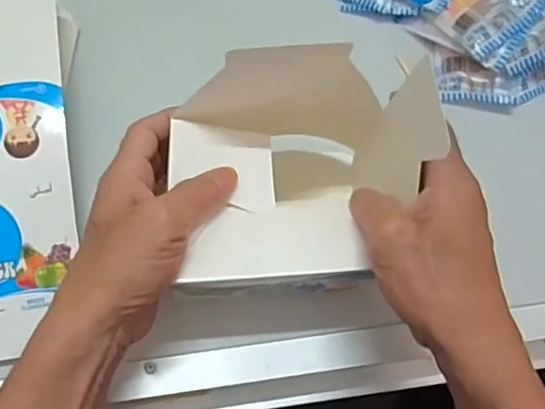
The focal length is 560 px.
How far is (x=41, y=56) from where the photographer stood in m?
0.392

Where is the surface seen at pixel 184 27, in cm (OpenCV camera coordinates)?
(-9.5, -19.1, 58.9)

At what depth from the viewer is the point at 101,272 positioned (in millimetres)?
289

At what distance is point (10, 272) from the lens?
37.0 cm

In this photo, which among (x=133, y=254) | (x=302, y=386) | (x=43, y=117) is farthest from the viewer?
(x=302, y=386)

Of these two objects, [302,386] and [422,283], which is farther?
[302,386]

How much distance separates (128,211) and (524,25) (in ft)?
1.139

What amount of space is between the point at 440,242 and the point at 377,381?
19.2 cm

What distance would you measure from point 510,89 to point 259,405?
12.48 inches

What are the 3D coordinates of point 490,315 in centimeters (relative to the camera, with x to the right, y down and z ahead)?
(10.6, 5.4, 29.0)

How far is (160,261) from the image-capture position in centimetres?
29.5

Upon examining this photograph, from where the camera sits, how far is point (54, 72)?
39.0cm

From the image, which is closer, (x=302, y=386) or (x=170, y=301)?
(x=170, y=301)

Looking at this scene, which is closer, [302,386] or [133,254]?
[133,254]

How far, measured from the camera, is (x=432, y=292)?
28.8cm

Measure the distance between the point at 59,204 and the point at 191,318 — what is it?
120 mm

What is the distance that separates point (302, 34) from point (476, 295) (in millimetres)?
375

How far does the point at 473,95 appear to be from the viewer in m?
0.469

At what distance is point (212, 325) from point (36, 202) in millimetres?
148

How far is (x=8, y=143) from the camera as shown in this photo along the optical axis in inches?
14.80

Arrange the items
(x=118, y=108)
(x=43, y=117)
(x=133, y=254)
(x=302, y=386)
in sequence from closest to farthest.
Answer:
(x=133, y=254) < (x=43, y=117) < (x=302, y=386) < (x=118, y=108)

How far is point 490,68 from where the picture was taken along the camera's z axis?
0.457 meters

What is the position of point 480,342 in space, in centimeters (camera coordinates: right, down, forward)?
(9.9, 6.6, 28.5)
